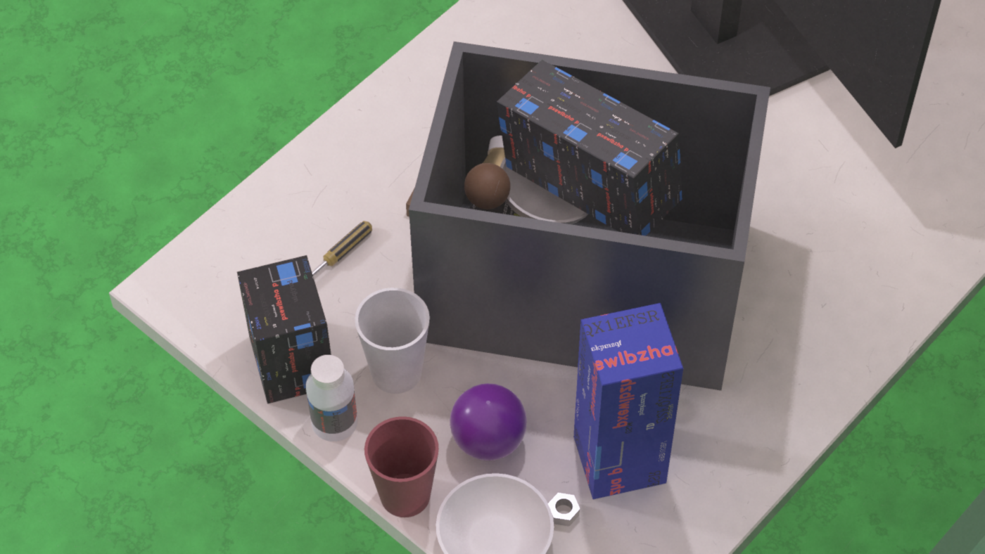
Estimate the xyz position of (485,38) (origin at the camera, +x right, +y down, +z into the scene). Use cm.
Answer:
(-0.7, -26.0, 218.5)

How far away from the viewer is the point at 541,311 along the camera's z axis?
6.168ft

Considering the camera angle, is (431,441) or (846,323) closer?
(431,441)

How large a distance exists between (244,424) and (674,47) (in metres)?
0.93

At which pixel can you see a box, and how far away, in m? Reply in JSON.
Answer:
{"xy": [284, 325], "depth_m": 1.842}

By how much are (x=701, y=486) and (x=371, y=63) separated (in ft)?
4.63

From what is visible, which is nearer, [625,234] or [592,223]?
[625,234]

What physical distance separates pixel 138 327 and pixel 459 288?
351mm

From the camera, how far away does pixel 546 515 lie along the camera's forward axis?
183.3 cm

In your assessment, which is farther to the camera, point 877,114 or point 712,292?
point 877,114

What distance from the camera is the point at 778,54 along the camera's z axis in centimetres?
215.8

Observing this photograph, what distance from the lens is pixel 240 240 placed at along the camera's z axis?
203.6 cm

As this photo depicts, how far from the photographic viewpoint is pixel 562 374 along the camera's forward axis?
1946mm

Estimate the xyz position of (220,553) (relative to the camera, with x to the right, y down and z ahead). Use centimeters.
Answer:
(-36.0, 36.7, 265.8)

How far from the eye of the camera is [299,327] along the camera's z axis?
6.039 ft

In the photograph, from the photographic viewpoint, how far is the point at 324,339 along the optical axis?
1.86 metres

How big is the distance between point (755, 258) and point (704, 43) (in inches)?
10.90

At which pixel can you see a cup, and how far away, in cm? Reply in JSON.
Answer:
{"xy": [402, 459], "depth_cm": 186.3}

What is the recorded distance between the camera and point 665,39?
2.17 metres
